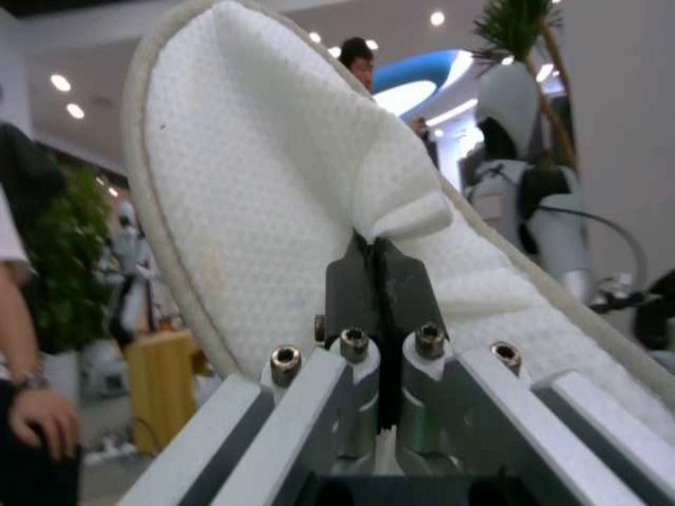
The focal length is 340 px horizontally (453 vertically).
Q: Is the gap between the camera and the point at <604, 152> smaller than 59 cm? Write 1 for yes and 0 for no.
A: 0
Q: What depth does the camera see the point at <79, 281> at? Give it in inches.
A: 122.6 in
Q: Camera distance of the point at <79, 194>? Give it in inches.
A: 135.5 in
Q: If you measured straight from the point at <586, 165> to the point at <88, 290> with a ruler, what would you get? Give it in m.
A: 3.913 m
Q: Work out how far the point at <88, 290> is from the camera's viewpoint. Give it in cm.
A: 320.3 cm
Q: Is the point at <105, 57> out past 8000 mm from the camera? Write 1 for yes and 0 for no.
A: 0
